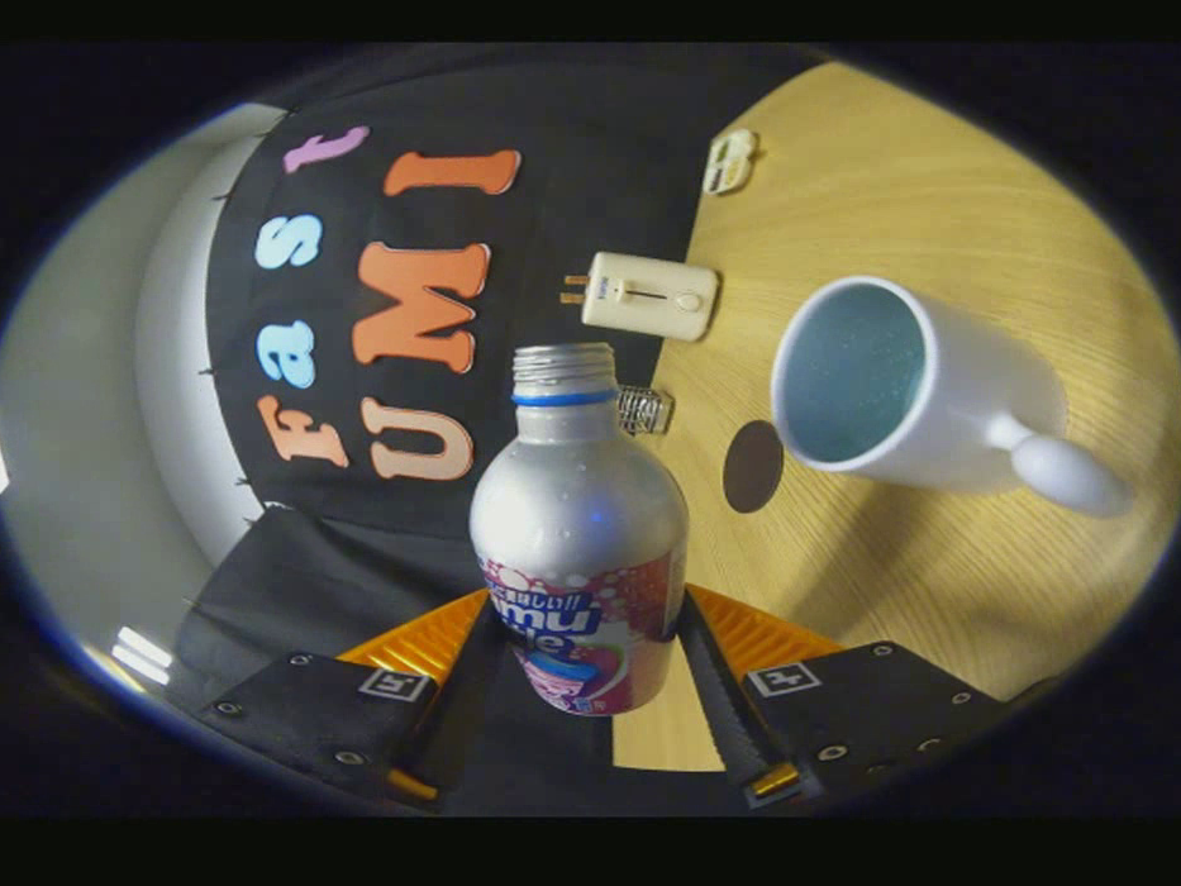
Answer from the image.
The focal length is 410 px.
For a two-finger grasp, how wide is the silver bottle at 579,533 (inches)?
2.4 inches

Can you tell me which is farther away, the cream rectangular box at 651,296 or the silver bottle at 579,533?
the cream rectangular box

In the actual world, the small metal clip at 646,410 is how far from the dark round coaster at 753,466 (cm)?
30.6 centimetres

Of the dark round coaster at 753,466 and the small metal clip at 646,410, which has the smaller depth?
the dark round coaster

